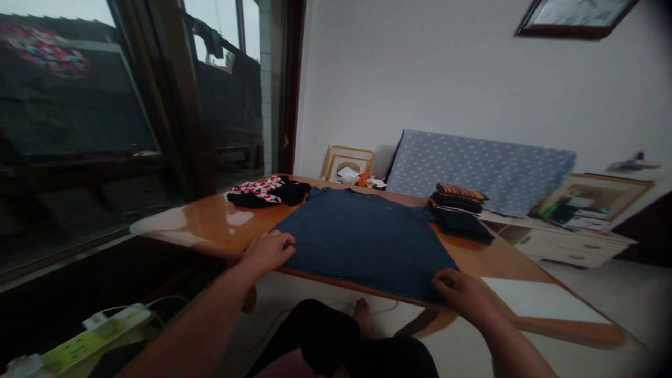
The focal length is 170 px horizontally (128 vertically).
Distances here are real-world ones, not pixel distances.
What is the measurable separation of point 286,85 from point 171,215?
139.0 centimetres

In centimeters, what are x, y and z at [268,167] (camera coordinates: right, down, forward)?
(-69.2, -35.6, 166.7)

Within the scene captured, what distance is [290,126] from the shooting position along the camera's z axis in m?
1.443

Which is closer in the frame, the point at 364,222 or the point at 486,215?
the point at 364,222

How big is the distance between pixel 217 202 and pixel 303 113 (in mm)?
1360

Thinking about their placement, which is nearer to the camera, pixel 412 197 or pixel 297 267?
pixel 297 267

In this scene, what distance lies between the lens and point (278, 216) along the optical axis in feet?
2.077

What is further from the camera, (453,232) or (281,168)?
(281,168)

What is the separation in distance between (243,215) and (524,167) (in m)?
2.035

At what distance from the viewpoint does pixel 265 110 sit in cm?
140.6

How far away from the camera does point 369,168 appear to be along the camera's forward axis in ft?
5.660

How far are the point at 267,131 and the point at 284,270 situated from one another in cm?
155.5

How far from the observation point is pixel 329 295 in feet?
3.335

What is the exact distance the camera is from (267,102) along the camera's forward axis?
4.436 ft

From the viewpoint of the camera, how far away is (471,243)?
0.578 m

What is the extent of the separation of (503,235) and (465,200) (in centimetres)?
133.4

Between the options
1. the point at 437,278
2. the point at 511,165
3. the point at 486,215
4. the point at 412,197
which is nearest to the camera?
the point at 437,278

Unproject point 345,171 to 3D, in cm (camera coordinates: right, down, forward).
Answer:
(8.2, -29.8, 171.0)

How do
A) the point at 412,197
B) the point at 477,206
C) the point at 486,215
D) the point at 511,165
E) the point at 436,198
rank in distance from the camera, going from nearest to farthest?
the point at 477,206, the point at 436,198, the point at 412,197, the point at 511,165, the point at 486,215

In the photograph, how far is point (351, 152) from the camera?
1.691m

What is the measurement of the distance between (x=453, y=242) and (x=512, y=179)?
1.419 metres

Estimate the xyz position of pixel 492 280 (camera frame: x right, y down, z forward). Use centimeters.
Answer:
(34.5, 25.5, 37.3)

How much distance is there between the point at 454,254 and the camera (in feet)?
1.682
